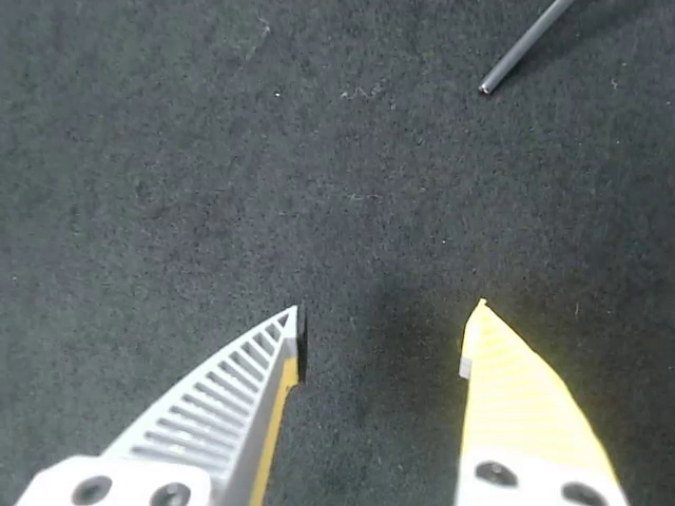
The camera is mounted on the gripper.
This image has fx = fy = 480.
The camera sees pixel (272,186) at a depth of 6.4 inches.
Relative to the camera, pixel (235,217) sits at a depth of 6.4 inches.
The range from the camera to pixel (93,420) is 6.4 inches.
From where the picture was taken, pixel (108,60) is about 6.7 inches away.
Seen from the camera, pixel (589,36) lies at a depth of 6.2 inches.
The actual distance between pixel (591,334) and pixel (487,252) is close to 1.6 inches.
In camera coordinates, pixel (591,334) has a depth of 6.0 inches.
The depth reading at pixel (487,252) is 6.1 inches.
